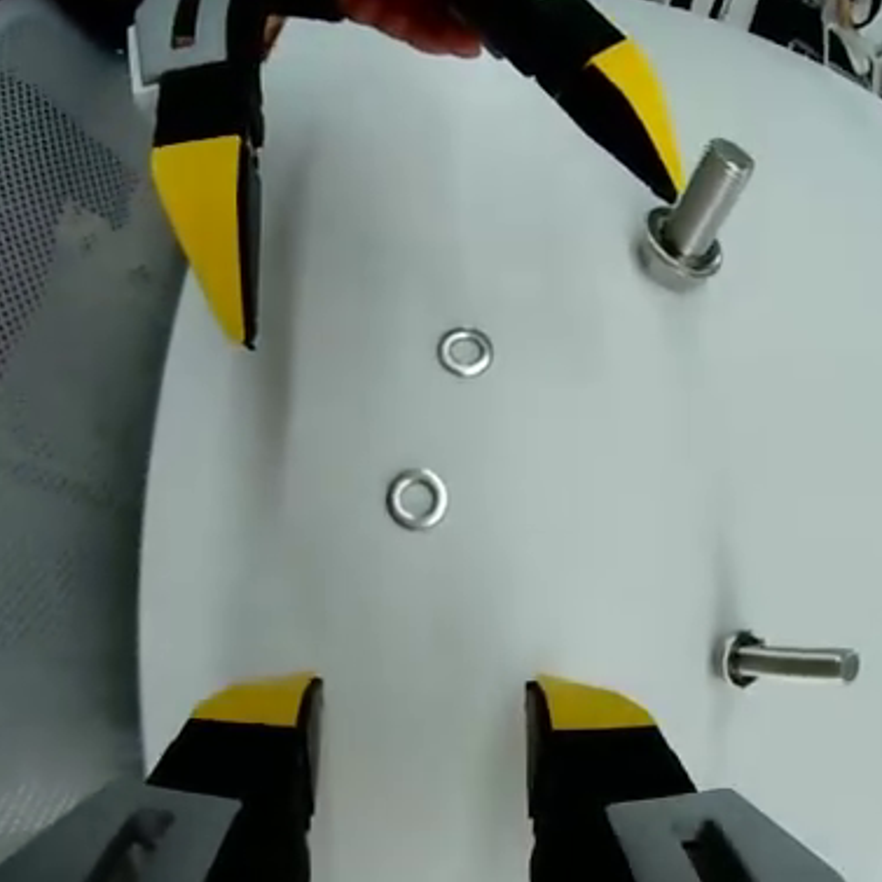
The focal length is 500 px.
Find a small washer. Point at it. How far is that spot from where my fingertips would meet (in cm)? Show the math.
Where the fingertips would meet: at (419, 694), depth ≈ 12.5 cm
Small washer: at (419, 520), depth ≈ 15.6 cm
Forward = object depth - fingertip depth = 15.6 - 12.5 = 3.1 cm
Right of the fingertips ≈ 0.1 cm
Down from the fingertips ≈ -4.5 cm
Straight-line distance = √(forward² + right² + down²) = √(3.1² + 0.1² + (-4.5)²) = 5.5 cm
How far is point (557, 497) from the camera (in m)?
0.156
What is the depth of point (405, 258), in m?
0.186
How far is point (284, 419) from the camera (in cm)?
17.0
